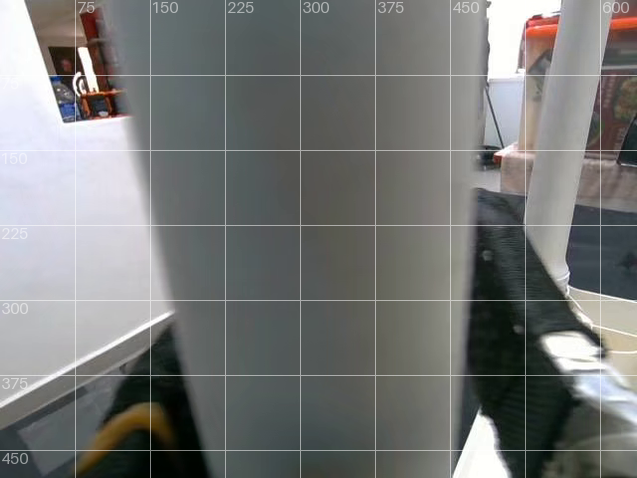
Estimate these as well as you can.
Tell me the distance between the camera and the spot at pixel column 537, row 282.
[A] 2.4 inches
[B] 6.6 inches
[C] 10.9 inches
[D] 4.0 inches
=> A
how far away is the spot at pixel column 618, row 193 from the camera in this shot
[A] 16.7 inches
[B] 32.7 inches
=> B
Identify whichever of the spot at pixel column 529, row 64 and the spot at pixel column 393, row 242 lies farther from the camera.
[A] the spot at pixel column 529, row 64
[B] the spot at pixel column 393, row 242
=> A
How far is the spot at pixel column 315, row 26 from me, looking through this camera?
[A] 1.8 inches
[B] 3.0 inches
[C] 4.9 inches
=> A
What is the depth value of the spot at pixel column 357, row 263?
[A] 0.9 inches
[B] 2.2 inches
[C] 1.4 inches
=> B
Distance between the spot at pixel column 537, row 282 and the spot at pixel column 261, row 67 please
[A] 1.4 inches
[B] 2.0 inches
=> B
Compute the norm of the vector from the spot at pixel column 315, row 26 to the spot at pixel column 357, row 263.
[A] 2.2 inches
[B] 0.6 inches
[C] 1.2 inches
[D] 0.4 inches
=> C
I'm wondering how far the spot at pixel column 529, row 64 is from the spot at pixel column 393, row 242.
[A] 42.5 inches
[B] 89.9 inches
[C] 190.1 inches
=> A
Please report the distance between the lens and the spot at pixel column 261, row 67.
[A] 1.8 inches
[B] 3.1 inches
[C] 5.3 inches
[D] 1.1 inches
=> A
